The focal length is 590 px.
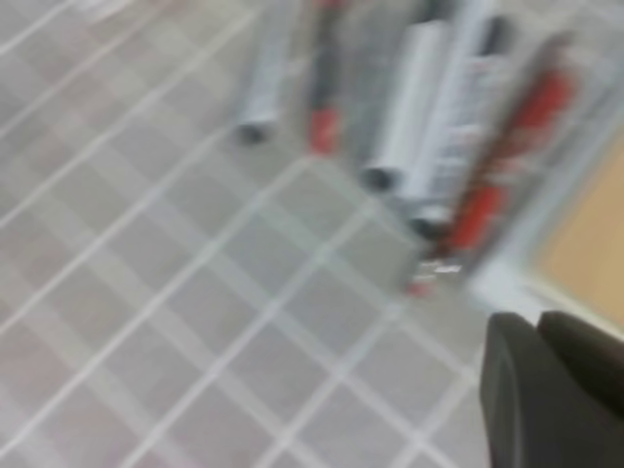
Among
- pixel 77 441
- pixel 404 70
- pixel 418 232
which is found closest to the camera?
pixel 77 441

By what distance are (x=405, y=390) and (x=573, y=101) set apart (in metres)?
0.188

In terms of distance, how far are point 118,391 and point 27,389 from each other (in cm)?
4.5

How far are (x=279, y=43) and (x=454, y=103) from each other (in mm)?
108

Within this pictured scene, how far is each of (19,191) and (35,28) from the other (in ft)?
0.343

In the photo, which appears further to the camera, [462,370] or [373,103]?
[373,103]

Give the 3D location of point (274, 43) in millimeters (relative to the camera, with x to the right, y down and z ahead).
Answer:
(-16, -122, 351)

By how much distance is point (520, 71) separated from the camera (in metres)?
0.342

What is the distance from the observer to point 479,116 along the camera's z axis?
0.329m

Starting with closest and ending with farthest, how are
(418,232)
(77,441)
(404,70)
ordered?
1. (77,441)
2. (418,232)
3. (404,70)

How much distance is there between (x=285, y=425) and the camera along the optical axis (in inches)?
11.38

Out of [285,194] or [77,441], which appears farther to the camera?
[285,194]

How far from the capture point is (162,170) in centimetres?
32.9

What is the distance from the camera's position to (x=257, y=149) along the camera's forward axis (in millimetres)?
332

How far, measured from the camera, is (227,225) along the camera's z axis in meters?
0.319

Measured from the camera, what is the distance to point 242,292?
30.9 cm

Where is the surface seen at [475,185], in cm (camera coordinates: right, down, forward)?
(9.4, -3.6, 32.3)

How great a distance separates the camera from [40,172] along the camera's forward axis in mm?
330

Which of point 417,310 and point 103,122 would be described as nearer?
point 417,310

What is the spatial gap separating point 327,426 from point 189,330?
0.276 feet

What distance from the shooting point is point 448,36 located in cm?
34.5

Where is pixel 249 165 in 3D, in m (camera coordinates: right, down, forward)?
(-0.029, -0.048, 0.329)

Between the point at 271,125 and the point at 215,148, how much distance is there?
3.4cm
